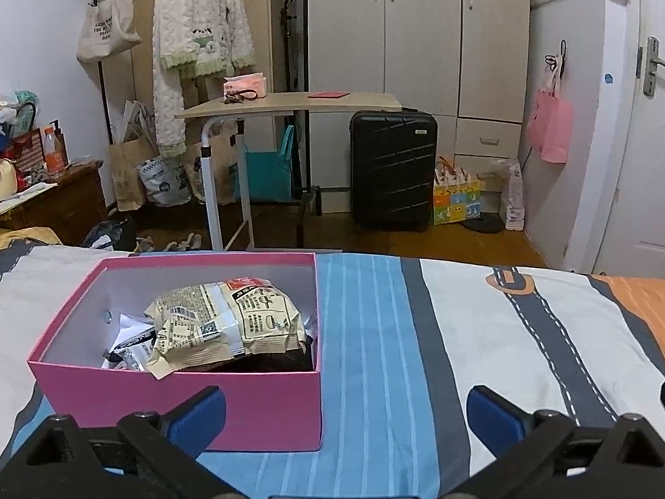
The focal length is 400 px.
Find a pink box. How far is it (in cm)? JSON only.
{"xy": [271, 409], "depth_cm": 30.4}
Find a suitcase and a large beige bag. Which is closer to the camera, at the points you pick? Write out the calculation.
Suitcase: at (394, 145), depth ≈ 146.7 cm
Large beige bag: at (107, 34), depth ≈ 112.8 cm
Comparison: 112.8 < 146.7
Answer: large beige bag
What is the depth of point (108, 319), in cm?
44.3
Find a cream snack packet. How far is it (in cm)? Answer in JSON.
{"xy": [212, 323], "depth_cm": 30.9}
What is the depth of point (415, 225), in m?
1.71
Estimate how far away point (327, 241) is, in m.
1.63
